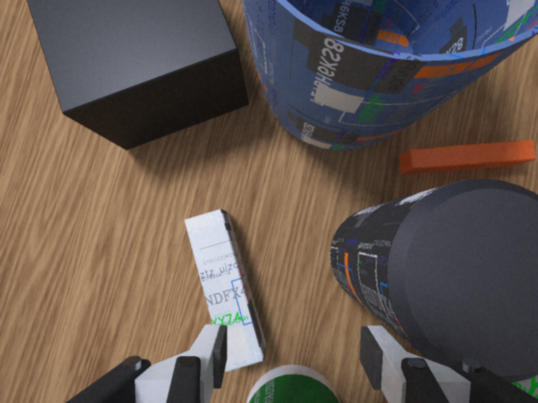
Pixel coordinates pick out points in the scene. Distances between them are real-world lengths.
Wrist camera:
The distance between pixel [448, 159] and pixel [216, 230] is 15.5 centimeters.
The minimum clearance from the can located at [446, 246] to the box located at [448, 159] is 2.7 centimeters.
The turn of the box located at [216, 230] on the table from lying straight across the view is 73 deg.
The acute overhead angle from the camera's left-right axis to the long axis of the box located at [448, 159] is 4 deg.
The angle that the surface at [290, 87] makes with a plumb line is 2 deg.
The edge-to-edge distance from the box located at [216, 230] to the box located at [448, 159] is 12.4 centimeters.
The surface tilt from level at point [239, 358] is 0 deg.
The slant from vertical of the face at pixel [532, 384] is 0 deg.
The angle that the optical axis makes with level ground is 84 deg.
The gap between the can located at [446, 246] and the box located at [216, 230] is 5.7 centimeters.
